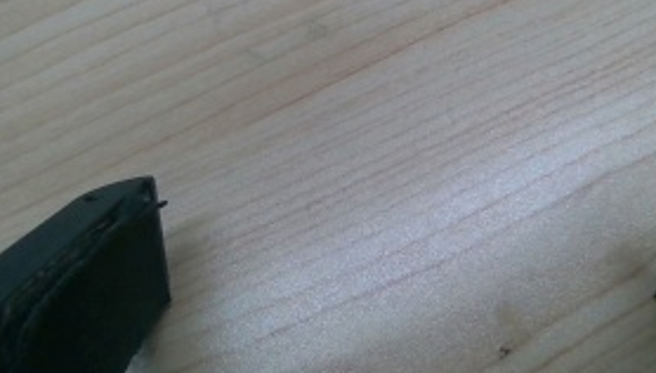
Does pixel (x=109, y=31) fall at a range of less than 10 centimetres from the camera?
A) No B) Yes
A)

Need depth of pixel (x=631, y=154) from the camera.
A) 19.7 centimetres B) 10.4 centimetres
B)

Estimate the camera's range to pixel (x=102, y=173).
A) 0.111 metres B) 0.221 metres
A)

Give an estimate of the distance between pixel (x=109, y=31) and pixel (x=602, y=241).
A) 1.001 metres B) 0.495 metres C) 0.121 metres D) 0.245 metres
C)

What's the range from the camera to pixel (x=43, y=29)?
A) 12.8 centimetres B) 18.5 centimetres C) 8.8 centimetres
A)

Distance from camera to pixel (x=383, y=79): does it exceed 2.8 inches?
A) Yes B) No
A)

